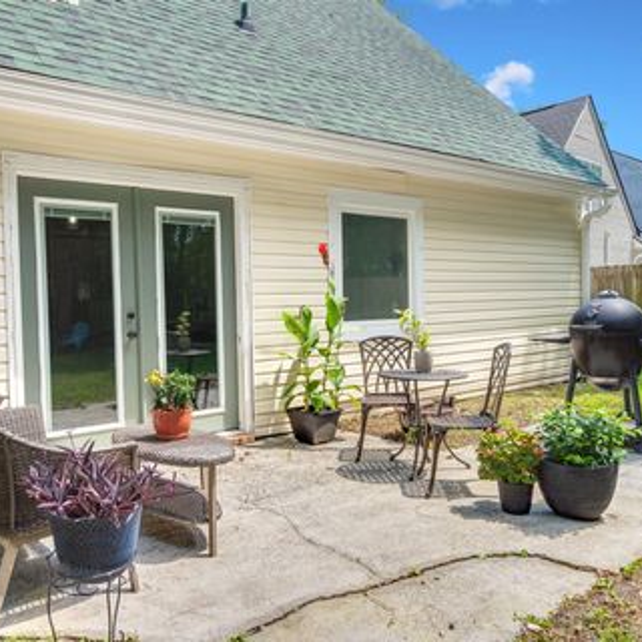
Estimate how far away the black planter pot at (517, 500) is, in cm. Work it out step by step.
Endpoints: (498, 496), (533, 496)
True size ≈ 20.0 cm
Size in the image = 533 - 498 = 35 px
Focal length ≈ 610 px
Depth = focal length * true size / size in the image = 610 * 20.0 / 35 = 348.6 cm
